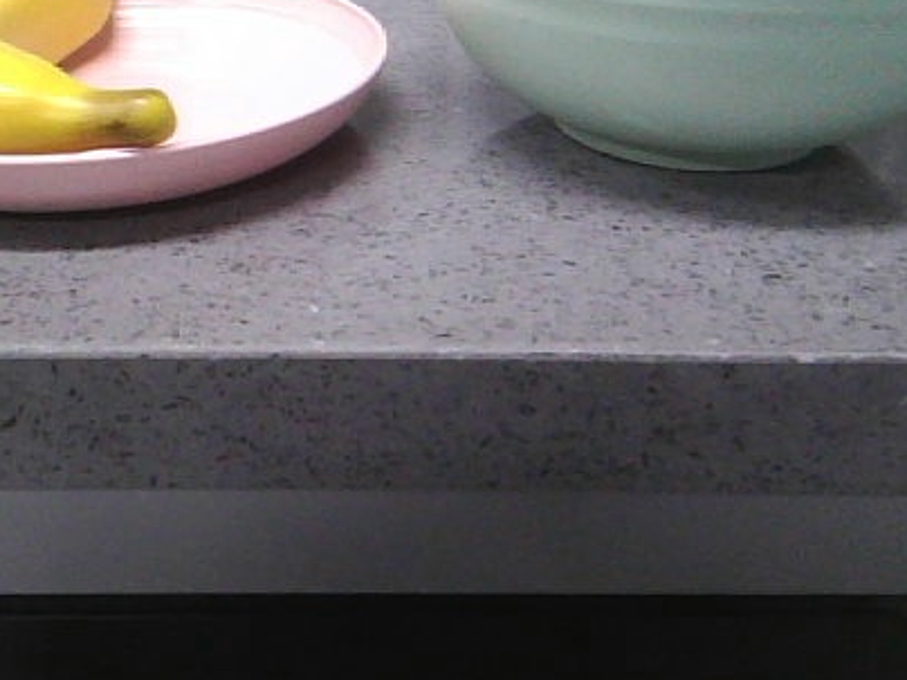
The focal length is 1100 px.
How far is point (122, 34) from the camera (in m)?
0.450
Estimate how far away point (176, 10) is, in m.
0.456
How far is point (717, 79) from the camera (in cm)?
28.3
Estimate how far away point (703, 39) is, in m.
0.276
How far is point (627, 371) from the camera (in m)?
0.252
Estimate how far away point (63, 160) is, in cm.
27.9
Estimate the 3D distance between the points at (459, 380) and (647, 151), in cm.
12.3
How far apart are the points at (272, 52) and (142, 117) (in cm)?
15.9
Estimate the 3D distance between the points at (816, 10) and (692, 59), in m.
0.031
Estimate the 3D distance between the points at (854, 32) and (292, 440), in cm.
17.0
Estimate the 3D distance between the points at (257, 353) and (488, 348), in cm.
5.3
